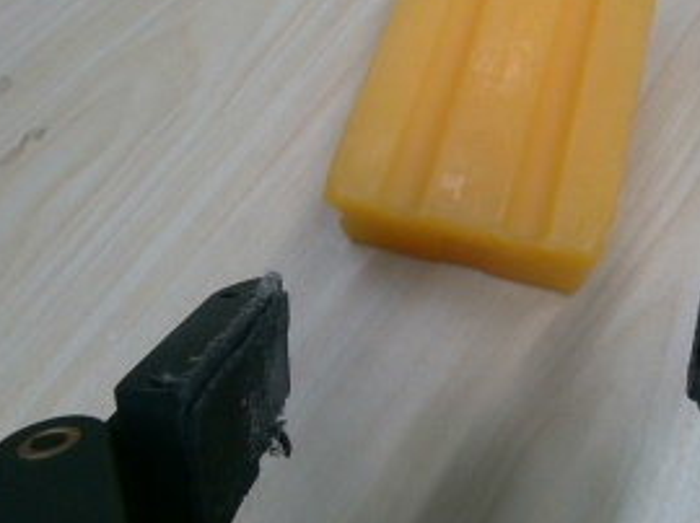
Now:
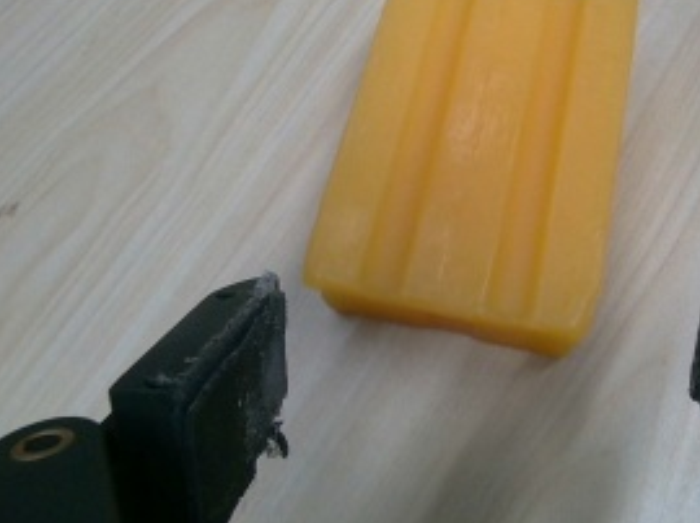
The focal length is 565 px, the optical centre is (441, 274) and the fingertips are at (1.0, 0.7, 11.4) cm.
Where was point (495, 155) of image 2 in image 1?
[518, 89]
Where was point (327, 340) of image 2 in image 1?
[342, 268]
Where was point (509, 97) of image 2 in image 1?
[534, 35]
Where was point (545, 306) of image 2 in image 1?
[561, 229]
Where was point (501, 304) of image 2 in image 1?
[517, 227]
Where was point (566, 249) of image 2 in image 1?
[583, 177]
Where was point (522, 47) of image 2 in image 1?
out of view
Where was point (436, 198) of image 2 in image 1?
[459, 125]
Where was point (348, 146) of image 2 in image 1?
[374, 75]
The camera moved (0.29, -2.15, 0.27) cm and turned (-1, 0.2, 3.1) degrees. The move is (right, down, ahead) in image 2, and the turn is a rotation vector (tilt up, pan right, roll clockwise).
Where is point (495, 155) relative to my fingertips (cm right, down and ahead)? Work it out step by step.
Same point in image 1: (518, 89)
Lens distortion: small
Without the rotation = (518, 89) rotated by (1, -0.2, -3.1) degrees = (506, 74)
Shift in y = 74 − 155 = -81 px
Pixels from centre = 74 − 274 = -200 px
Depth = (focal length × move down − pixels from centre × move ahead) / shift = (565 × (-2.15) − (-200) × 0.27) / (-81) = (-1214.75 − (-54)) / (-81) = -1160.75 / (-81) = 14.3 cm
Right of the camera = (x − centre x) × depth / focal length = (495 − 441) × 14.3 / 565 = 1.4 cm
Down from the camera = (y − centre y) × depth / focal length = (155 − 274) × 14.3 / 565 = -3.0 cm
From the fingertips = (right, down, depth) − fingertips = (1.4, -3.0, 14.3) − (1.0, 0.7, 11.4) = (0.4, -3.7, 2.9) cm
If I closed now, would that point be between the fingertips? no
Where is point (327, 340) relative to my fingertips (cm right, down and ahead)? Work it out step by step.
Same point in image 1: (342, 268)
Lens distortion: small
Without the rotation = (342, 268) rotated by (1, -0.2, -3.1) degrees = (339, 264)
Shift in y = 264 − 340 = -76 px
Pixels from centre = 264 − 274 = -10 px
Depth = (focal length × move down − pixels from centre × move ahead) / shift = (565 × (-2.15) − (-10) × 0.27) / (-76) = (-1214.75 − (-2.7)) / (-76) = -1212.05 / (-76) = 15.9 cm
Right of the camera = (x − centre x) × depth / focal length = (327 − 441) × 15.9 / 565 = -3.2 cm
Down from the camera = (y − centre y) × depth / focal length = (340 − 274) × 15.9 / 565 = 1.9 cm
From the fingertips = (right, down, depth) − fingertips = (-3.2, 1.9, 15.9) − (1.0, 0.7, 11.4) = (-4.2, 1.2, 4.5) cm
If I closed now, would that point be between the fingertips? no
